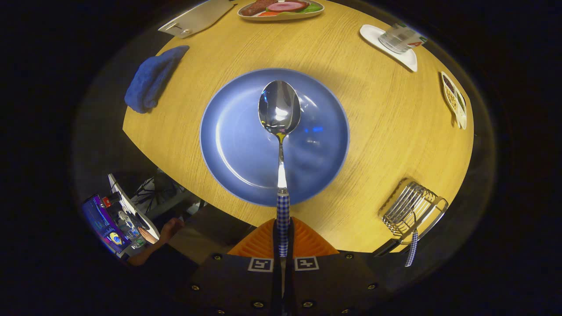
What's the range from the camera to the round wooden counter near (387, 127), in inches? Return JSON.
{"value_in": 7.0}
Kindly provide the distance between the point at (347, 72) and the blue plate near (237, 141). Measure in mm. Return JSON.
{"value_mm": 209}
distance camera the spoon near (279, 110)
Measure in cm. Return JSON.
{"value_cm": 14.0}
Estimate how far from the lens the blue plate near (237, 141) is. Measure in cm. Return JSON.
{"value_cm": 20.1}
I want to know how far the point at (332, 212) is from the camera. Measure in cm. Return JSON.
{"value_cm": 23.2}
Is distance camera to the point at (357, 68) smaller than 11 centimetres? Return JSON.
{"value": false}
